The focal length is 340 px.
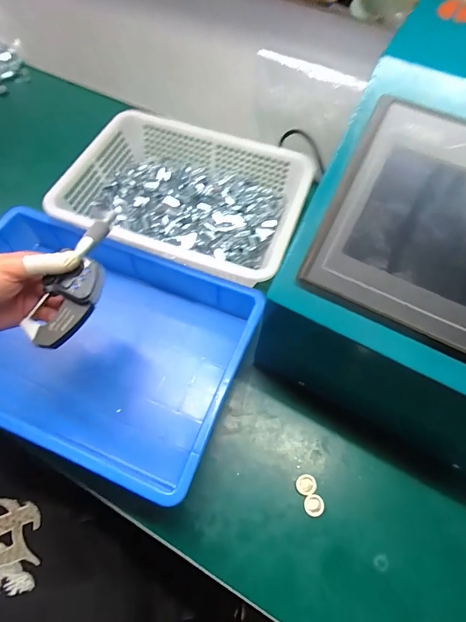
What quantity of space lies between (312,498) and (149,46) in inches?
31.76

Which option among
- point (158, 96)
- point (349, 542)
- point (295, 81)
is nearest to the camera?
point (349, 542)

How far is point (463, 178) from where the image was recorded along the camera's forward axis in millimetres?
246

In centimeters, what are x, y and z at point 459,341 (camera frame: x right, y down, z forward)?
(16.7, 2.2, 25.3)

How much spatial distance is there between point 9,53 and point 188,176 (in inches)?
21.41

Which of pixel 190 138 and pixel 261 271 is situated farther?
pixel 190 138

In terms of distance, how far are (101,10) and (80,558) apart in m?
0.824

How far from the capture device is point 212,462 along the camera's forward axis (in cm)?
38.6

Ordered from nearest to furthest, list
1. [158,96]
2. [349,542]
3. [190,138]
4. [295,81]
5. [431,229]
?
[431,229] < [349,542] < [295,81] < [190,138] < [158,96]

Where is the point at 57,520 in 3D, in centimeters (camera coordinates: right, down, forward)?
(-18.7, 22.3, 36.5)

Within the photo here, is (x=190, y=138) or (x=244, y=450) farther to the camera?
(x=190, y=138)

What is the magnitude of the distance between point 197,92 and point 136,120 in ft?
1.054

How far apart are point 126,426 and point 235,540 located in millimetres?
166

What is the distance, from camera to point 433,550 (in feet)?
1.142

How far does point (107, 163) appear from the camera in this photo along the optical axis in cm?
52.4

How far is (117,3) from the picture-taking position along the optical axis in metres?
0.580

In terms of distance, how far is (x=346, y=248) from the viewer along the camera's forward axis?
0.269m

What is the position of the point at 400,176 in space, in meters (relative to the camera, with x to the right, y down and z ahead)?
(0.124, -0.099, 0.254)

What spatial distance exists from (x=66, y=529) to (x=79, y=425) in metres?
0.107

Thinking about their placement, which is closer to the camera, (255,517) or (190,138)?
(255,517)

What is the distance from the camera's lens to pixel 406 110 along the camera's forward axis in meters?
0.248

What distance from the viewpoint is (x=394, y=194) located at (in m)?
0.256

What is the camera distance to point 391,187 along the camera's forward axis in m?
0.256
